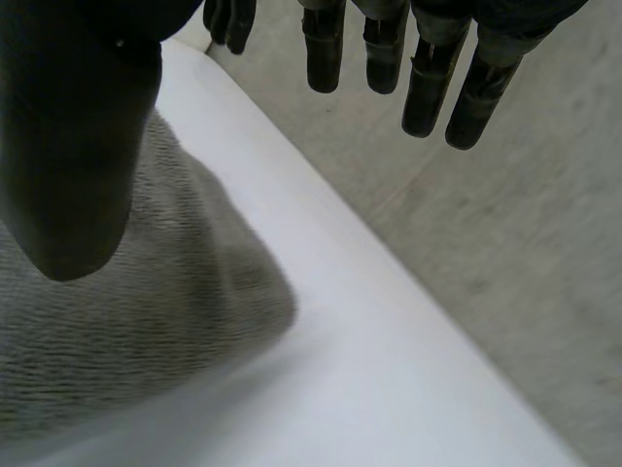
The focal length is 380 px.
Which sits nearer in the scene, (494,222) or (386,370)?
(386,370)

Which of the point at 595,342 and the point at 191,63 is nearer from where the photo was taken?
the point at 595,342

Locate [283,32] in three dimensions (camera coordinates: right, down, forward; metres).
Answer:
(-0.051, -0.413, 0.797)

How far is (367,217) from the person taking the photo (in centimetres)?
71.0

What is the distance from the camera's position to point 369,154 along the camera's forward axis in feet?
2.31

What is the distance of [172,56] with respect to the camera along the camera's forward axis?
71.5 centimetres

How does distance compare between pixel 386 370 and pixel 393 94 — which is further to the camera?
pixel 393 94

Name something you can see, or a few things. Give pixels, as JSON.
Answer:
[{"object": "towel", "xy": [126, 330]}]

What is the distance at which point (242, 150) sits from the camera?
0.59 metres

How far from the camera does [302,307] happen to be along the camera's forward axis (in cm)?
40.0

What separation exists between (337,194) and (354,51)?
0.880 feet

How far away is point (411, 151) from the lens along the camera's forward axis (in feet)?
2.18

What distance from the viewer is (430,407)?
1.379 ft

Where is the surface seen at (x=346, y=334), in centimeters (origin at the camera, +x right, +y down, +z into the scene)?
(4.2, 11.2, 41.5)

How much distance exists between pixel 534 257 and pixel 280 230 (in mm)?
387

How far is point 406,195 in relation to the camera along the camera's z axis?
67.1 cm

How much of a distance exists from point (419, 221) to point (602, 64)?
0.33 meters

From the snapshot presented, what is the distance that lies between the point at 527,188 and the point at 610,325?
8.65 inches
